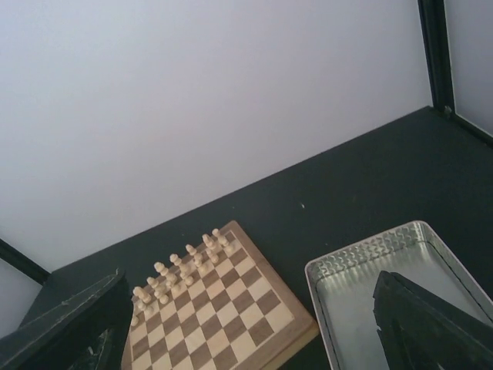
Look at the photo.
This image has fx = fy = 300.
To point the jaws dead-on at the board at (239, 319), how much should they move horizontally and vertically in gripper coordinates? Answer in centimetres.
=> It's 1.3 centimetres left and 29.7 centimetres down in the gripper's frame.
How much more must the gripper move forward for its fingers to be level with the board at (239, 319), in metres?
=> It's 0.239 metres.
